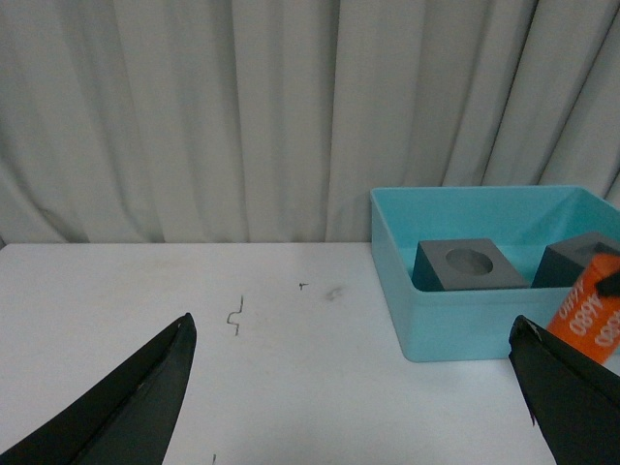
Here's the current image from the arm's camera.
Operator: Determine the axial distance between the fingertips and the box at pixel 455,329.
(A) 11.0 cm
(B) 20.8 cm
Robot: (B)
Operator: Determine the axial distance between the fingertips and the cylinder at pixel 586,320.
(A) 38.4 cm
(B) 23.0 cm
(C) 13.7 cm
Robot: (C)
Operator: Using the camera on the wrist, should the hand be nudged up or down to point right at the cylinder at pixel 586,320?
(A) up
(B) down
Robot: (B)
